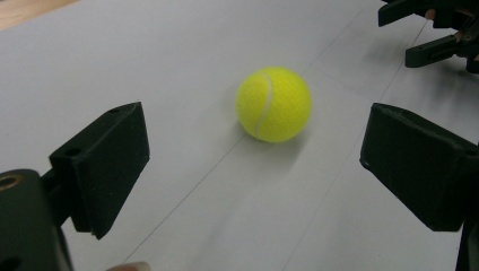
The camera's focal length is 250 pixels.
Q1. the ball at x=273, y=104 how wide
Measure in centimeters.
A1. 6.3

